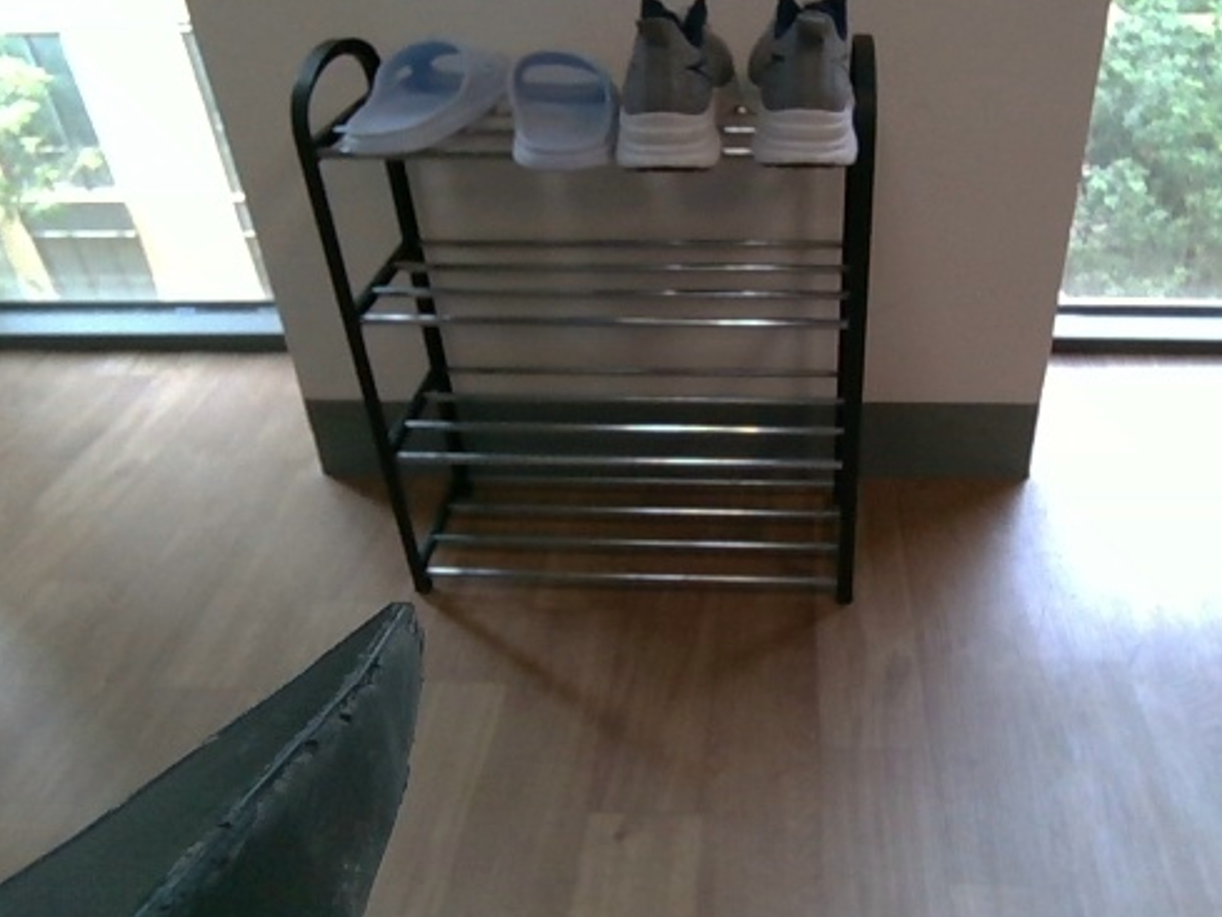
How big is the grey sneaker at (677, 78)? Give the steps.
Actual size ≈ 12.0 cm
Opposite edges: (677, 16), (677, 166)
Size in pixels = 166 - 16 = 150 px
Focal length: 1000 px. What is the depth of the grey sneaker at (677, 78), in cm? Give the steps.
Depth = focal length × actual size / size in pixels = 1000 × 12.0 / 150 = 80.0 cm
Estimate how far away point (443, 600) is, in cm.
110.6
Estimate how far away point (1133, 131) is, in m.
1.448
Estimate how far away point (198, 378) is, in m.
1.490
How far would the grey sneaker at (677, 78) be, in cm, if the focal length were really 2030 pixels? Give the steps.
Depth = focal length × actual size / size in pixels = 2030 × 12.0 / 150 = 162.4 cm
